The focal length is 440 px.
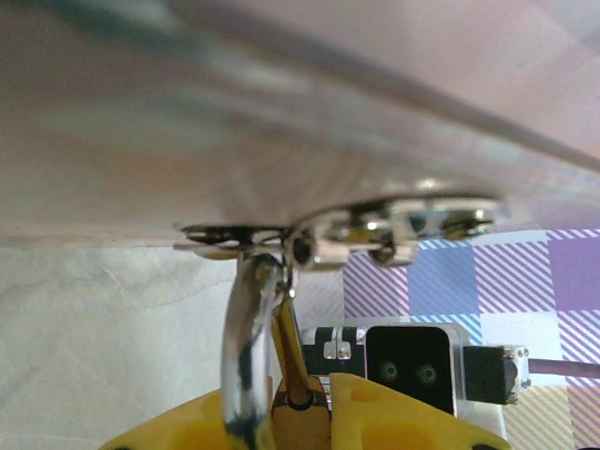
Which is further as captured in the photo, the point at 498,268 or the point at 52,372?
the point at 498,268

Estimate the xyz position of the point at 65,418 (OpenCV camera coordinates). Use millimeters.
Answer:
(-80, 66, 146)

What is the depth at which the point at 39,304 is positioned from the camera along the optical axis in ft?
0.461

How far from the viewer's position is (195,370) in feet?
0.733

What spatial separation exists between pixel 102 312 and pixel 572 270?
1.813 feet

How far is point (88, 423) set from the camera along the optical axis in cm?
15.5

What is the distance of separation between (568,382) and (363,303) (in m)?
0.262

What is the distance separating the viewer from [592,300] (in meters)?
0.521

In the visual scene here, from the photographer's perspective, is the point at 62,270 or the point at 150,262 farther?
the point at 150,262

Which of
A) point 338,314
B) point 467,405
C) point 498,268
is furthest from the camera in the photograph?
point 498,268

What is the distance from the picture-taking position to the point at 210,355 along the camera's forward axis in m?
0.238

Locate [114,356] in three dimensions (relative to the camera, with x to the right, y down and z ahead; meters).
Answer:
(-0.073, 0.052, 0.170)

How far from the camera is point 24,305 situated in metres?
0.136

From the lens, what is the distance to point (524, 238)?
55.8 centimetres

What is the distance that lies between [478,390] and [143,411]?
0.143m

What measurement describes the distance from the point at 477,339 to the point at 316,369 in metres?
0.290

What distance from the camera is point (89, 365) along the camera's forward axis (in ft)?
0.517
